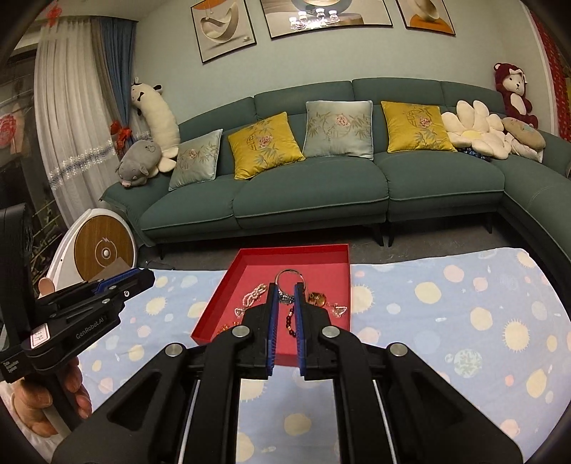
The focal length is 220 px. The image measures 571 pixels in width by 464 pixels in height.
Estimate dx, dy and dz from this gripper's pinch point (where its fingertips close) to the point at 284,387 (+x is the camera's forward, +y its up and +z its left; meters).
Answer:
(0.121, -0.180, 0.003)

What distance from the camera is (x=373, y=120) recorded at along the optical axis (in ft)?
3.781

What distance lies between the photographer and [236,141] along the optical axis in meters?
1.310

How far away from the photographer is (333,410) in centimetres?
20.6

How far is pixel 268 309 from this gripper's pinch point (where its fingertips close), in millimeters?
34

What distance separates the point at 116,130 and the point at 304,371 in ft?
6.778

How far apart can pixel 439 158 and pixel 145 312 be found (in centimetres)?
130.0

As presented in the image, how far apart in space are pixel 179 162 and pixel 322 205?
1.113m

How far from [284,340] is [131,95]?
2.261 meters

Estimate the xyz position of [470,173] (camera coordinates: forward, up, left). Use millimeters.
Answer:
(724, 269, -858)

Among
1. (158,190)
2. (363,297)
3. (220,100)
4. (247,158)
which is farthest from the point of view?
(220,100)

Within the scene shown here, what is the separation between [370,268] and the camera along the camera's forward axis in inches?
16.25

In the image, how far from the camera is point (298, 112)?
1.340m

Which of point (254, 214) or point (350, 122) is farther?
point (350, 122)

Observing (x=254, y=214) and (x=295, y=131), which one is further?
(x=295, y=131)

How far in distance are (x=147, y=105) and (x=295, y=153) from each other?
1.467m

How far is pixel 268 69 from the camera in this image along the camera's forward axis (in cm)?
132.4

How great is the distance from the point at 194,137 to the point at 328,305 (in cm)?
169.5

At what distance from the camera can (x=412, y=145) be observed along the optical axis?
1.004 meters

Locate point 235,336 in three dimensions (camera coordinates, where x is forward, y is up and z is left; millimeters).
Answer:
(73, -39, 19)

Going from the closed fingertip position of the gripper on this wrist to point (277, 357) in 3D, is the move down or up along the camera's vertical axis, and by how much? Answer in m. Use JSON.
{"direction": "down", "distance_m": 0.136}

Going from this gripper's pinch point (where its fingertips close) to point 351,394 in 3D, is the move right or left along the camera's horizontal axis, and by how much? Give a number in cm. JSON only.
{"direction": "right", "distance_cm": 1.7}

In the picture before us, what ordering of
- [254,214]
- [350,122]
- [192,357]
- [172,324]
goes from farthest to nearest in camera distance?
[350,122] → [254,214] → [172,324] → [192,357]

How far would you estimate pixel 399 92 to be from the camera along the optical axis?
1.122 metres

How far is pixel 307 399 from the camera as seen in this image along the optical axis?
0.228 metres

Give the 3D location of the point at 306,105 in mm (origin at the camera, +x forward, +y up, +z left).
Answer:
(1285, 840, -134)

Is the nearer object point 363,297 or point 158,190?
point 363,297
